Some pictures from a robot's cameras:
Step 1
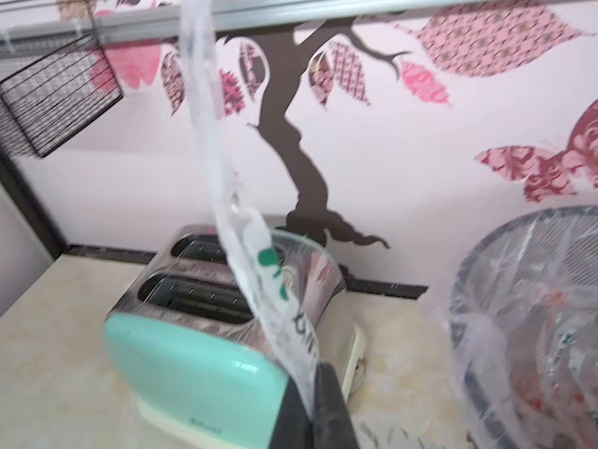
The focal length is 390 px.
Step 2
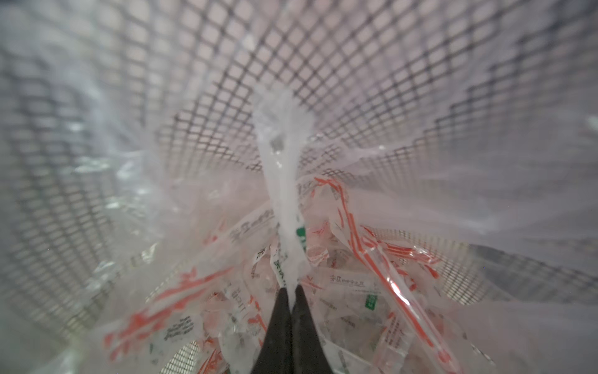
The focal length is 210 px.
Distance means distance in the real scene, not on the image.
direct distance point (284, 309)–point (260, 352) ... 0.02 metres
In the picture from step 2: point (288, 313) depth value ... 0.08 metres
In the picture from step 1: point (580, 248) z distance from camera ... 0.32 metres
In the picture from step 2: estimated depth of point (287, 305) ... 0.08 metres
